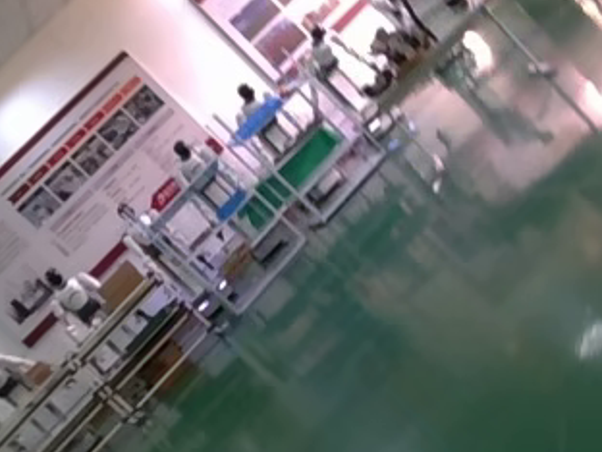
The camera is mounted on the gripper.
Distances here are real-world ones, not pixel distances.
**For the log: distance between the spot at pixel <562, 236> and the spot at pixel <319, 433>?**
4.6 ft

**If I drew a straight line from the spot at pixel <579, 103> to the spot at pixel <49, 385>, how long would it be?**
14.8 ft

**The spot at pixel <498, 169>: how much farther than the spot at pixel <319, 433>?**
2.9 ft

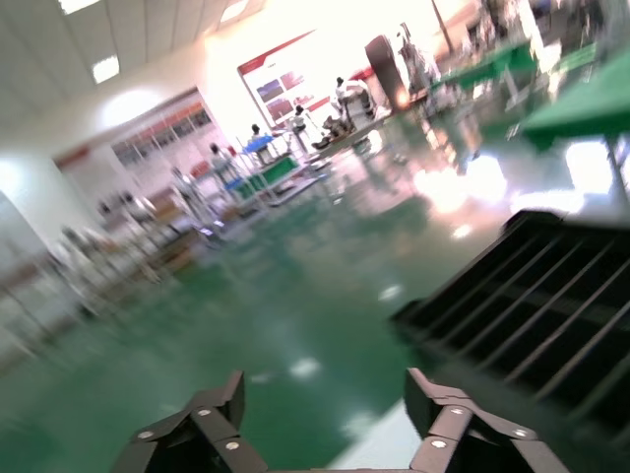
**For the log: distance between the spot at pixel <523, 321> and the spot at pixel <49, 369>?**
19.7 ft

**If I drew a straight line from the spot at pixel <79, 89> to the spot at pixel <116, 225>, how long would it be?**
7.4 ft

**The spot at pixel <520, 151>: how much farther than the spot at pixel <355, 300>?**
2.6 ft

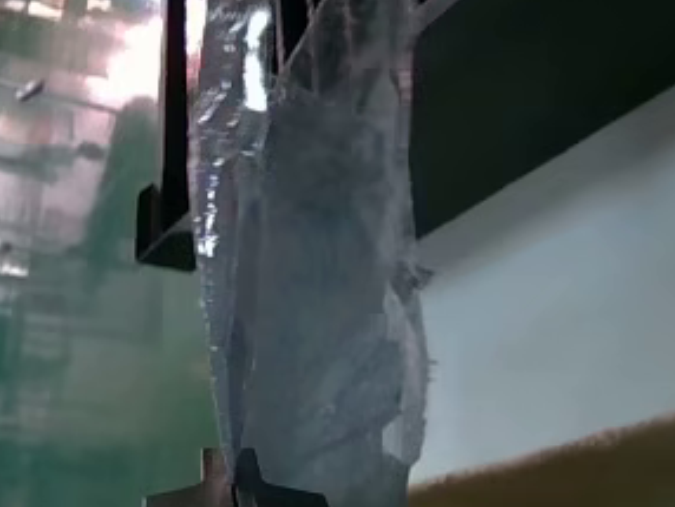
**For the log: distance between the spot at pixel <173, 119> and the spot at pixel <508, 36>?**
1.1 ft

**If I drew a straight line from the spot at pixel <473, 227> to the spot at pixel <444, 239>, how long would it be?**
0.1 ft

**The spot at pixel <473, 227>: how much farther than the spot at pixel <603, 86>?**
0.4 ft

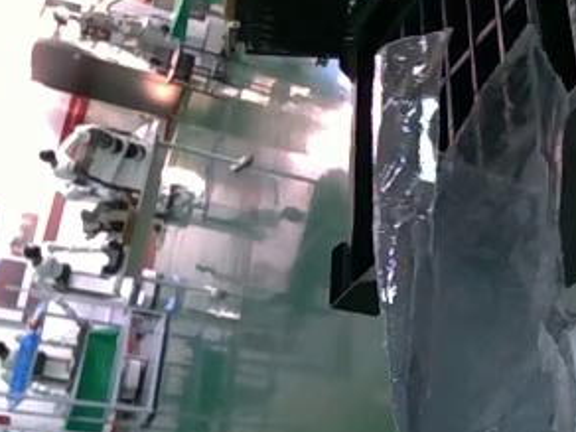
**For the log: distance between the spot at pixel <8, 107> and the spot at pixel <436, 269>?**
26.9 ft

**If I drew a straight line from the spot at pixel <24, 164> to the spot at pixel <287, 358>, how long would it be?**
15.9 ft

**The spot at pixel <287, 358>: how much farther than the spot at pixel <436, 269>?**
11.6 ft

